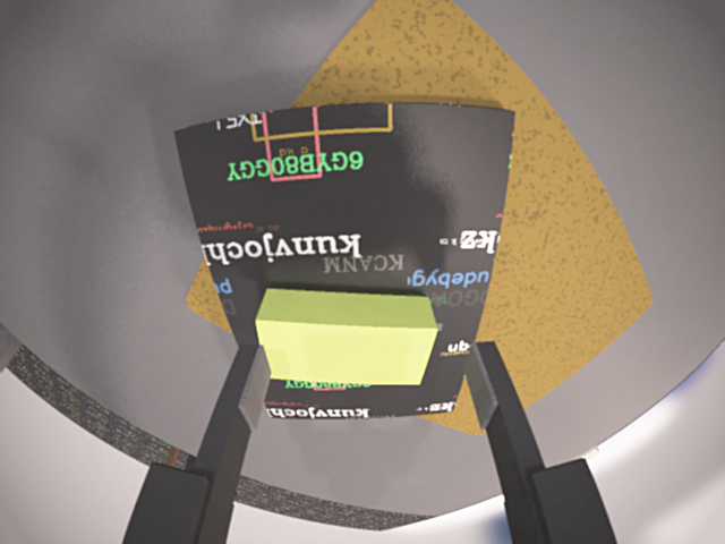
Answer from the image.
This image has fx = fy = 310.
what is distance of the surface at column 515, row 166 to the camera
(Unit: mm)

131 mm

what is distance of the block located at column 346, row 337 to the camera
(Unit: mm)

137 mm

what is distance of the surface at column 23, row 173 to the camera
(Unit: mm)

114 mm

